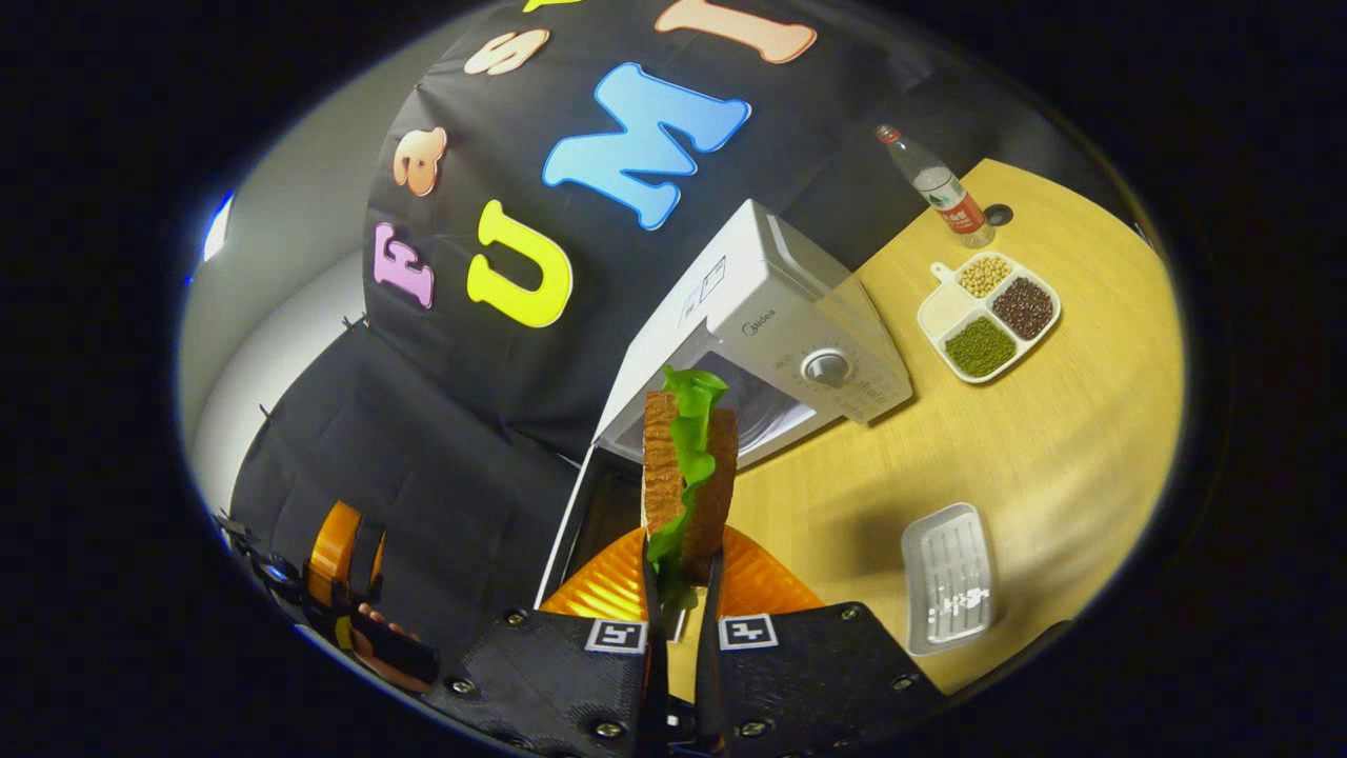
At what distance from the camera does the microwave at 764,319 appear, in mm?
259
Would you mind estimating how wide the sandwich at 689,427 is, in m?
0.030
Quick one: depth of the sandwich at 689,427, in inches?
4.4
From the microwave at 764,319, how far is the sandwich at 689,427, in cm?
17.9
